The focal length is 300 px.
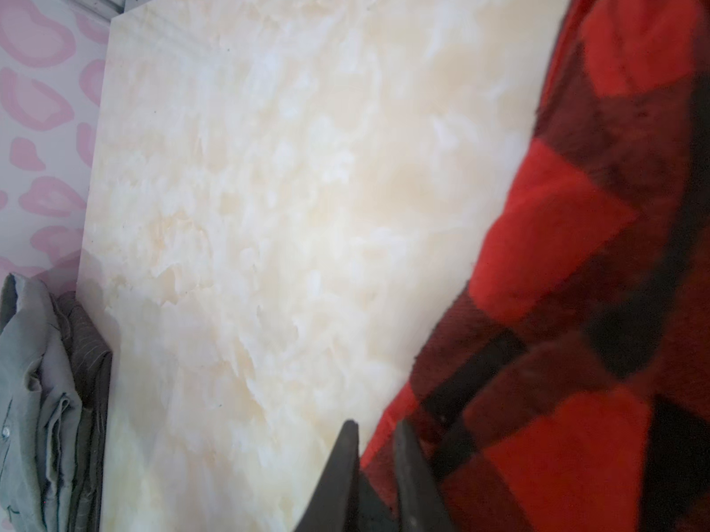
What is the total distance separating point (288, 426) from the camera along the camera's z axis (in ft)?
0.51

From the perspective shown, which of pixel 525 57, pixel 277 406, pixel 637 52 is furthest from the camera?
pixel 277 406

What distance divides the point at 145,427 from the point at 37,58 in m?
0.45

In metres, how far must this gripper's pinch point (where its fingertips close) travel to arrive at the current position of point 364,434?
0.04

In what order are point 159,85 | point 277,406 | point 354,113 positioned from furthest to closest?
point 159,85
point 277,406
point 354,113

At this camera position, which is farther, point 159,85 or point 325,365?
point 159,85

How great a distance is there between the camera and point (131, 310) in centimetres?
29.6

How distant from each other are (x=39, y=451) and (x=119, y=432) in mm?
59

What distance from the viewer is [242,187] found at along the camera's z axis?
19.1cm

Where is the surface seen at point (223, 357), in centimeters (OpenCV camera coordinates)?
(-8.3, 5.4, 19.6)

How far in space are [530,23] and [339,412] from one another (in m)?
0.16

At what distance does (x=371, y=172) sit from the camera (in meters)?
0.13

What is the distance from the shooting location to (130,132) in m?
0.32

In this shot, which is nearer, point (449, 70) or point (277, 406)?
point (449, 70)

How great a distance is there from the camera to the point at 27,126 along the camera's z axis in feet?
1.34

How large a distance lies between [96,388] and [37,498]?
3.71 inches

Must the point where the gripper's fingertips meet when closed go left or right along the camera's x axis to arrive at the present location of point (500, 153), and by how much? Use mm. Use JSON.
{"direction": "right", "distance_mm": 44}

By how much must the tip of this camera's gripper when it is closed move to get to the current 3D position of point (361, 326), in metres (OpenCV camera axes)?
(-0.002, -0.026, 0.036)

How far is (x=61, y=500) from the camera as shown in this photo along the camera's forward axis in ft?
1.01

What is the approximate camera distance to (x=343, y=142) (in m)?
0.14

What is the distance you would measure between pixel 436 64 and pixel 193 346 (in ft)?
0.73

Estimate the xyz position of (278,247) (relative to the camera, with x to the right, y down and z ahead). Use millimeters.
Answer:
(-42, -9, 167)

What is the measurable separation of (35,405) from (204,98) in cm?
28.4

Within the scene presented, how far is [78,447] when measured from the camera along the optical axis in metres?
0.31

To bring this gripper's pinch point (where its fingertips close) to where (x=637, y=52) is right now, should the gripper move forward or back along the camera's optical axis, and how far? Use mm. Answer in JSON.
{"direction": "back", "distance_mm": 40}

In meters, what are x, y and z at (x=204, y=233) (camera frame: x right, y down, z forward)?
(-0.105, -0.021, 0.217)

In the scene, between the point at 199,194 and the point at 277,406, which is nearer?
the point at 277,406
